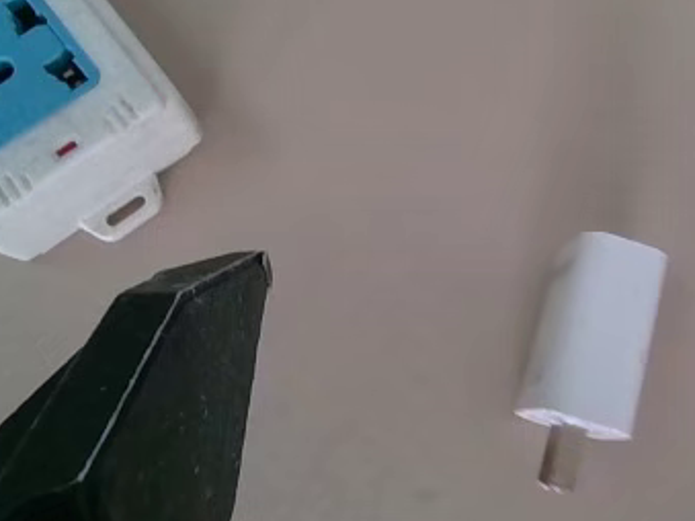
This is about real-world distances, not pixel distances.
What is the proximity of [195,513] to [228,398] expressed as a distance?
0.015 meters

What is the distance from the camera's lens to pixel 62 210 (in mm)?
206

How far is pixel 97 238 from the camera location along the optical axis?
0.221 metres

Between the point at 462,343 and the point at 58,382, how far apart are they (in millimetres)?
156

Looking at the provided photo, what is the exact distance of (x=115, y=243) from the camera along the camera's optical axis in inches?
8.56

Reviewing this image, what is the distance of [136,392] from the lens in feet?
0.225

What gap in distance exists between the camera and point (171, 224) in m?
0.220

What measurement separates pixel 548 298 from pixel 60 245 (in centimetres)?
12.8

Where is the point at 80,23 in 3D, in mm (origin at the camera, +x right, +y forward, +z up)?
(-65, 203, 58)

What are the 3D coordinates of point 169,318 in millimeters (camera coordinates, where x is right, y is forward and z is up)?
(-16, 76, -5)

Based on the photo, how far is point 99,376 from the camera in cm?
7.0

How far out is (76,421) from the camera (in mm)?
67

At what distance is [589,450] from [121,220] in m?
0.135

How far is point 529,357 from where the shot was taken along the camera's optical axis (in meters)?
0.212

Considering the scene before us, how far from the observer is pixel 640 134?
23.8 centimetres

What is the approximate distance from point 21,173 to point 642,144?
0.170 m

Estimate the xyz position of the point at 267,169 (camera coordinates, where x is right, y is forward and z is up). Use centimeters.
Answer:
(-2.2, 22.8, 2.6)

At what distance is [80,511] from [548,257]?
0.592 feet
